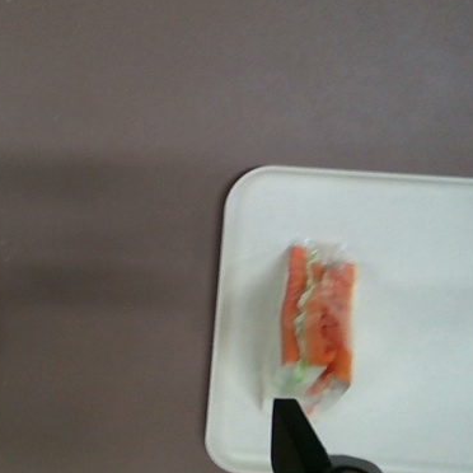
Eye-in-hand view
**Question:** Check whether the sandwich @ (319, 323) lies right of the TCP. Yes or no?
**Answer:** Yes

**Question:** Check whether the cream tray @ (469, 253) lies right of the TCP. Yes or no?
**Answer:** Yes

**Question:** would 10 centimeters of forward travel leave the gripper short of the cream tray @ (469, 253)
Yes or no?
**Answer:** Yes

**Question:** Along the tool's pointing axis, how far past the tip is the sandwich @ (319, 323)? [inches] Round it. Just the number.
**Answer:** 8

